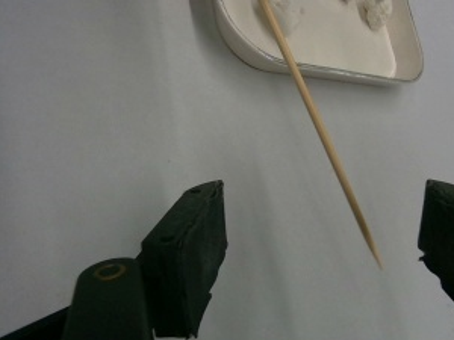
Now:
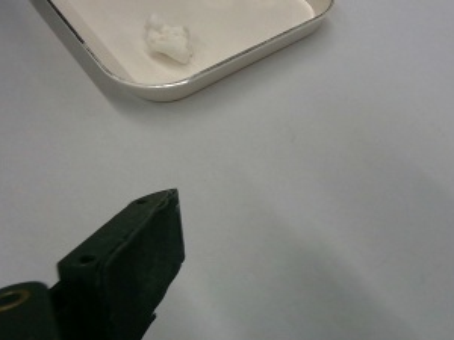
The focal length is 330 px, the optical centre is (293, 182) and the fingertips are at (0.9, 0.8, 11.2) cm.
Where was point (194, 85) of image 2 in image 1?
[277, 67]
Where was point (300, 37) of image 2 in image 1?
[376, 84]
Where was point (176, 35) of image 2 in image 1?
[292, 11]
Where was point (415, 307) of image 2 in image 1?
out of view
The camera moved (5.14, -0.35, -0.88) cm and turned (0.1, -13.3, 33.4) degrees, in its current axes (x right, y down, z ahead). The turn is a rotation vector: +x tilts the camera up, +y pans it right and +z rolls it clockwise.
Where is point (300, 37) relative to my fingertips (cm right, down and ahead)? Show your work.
In image 1: (376, 84)
Lens distortion: small
Without the rotation = (376, 84) rotated by (-0.1, 13.3, -33.4) degrees = (384, 24)
Parallax in x = 384 − 300 = 84 px
Pixels from centre = 384 − 293 = 91 px
Depth = (focal length × move right − pixels from centre × move ahead) / parallax = (330 × 5.14 − 91 × (-0.88)) / 84 = (1696.2 − (-80.08)) / 84 = 1776.28 / 84 = 21.1 cm
Right of the camera = (x − centre x) × depth / focal length = (300 − 293) × 21.1 / 330 = 0.4 cm
Down from the camera = (y − centre y) × depth / focal length = (37 − 182) × 21.1 / 330 = -9.3 cm
From the fingertips = (right, down, depth) − fingertips = (0.4, -9.3, 21.1) − (0.9, 0.8, 11.2) = (-0.5, -10.1, 9.9) cm
Between the fingers? no
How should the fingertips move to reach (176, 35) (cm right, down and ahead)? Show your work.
In image 1: (292, 11)
Lens distortion: small
Without the rotation = (292, 11) rotated by (-0.1, 13.3, -33.4) degrees = (271, 20)
Parallax in x = 271 − 176 = 95 px
Pixels from centre = 271 − 293 = -22 px
Depth = (focal length × move right − pixels from centre × move ahead) / parallax = (330 × 5.14 − (-22) × (-0.88)) / 95 = (1696.2 − 19.36) / 95 = 1676.84 / 95 = 17.7 cm
Right of the camera ≈ -6.4 cm
Down from the camera ≈ -8.0 cm
From the fingertips = (right, down, depth) − fingertips = (-6.4, -8.0, 17.7) − (0.9, 0.8, 11.2) = (-7.3, -8.8, 6.5) cm
Between the fingers? no
